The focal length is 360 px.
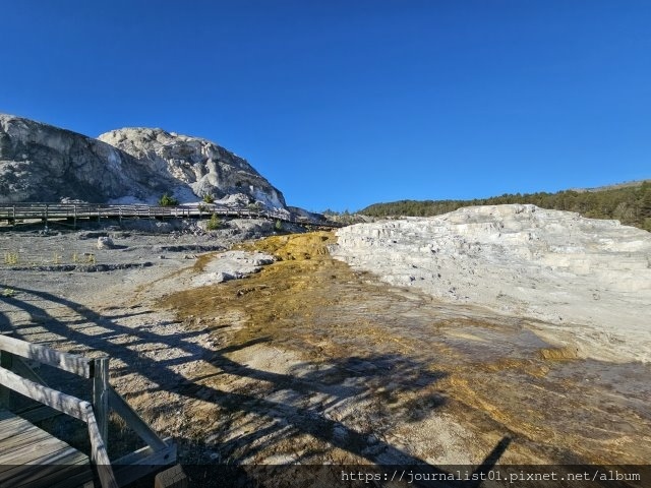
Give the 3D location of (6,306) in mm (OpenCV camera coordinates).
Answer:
(-9296, 1824, 10445)

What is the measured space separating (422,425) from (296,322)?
221 inches

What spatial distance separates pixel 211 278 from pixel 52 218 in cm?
2180

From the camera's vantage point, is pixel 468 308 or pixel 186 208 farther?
pixel 186 208

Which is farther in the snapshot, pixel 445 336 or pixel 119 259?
pixel 119 259

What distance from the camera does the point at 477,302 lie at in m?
12.7

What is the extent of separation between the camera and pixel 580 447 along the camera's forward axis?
4.99 m

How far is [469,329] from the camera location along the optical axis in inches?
388

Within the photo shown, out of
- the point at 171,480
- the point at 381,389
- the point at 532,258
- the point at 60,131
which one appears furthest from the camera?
the point at 60,131

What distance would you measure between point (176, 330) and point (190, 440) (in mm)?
4922

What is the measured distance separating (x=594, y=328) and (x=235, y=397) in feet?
32.7

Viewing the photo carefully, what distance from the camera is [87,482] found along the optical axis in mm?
3227

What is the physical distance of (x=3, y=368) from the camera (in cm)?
397

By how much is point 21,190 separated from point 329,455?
170 feet

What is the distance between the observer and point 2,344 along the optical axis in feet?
13.5

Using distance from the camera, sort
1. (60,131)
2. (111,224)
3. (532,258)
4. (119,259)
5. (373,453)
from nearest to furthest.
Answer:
(373,453) → (532,258) → (119,259) → (111,224) → (60,131)

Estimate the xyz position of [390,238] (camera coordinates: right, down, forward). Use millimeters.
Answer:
(3839, -333, 21297)

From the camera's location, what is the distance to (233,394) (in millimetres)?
6141

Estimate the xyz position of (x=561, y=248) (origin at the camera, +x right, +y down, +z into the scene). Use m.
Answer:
(10.56, 0.20, 16.00)

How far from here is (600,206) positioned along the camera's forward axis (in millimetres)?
73875

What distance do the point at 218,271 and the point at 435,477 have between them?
14.3 metres

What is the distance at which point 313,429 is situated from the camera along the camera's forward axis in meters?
5.21

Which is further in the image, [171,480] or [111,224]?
[111,224]
